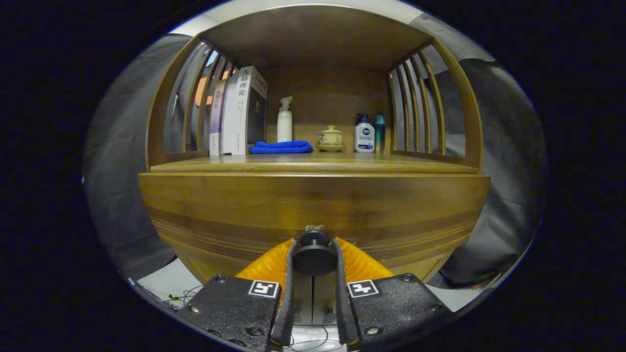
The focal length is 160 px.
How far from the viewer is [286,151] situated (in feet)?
1.092

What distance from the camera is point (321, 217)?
0.141 meters

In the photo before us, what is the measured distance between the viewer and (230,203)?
137mm

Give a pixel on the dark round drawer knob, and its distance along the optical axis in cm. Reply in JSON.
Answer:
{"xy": [313, 256], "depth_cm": 10.1}

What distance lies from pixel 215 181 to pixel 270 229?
3.05 inches

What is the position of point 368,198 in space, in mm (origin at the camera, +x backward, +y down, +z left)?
(-139, 21, -48)

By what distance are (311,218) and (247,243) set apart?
0.079 meters

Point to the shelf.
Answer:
[313, 164]

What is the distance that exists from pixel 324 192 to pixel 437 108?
0.326 meters

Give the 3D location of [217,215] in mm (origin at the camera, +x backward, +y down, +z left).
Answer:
(-139, 45, 106)

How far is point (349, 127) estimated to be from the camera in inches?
18.32

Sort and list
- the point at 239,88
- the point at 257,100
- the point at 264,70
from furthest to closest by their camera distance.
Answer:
1. the point at 264,70
2. the point at 257,100
3. the point at 239,88

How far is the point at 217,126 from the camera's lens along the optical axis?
0.303 meters

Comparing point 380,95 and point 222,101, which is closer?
point 222,101

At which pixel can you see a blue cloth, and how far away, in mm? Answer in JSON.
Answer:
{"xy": [282, 146], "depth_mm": 342}

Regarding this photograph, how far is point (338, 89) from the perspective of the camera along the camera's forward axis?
17.10 inches

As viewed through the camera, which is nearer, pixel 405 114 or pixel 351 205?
pixel 351 205

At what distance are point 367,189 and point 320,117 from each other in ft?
1.299

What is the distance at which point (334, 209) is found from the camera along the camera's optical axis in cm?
14.1

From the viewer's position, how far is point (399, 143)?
17.10 inches
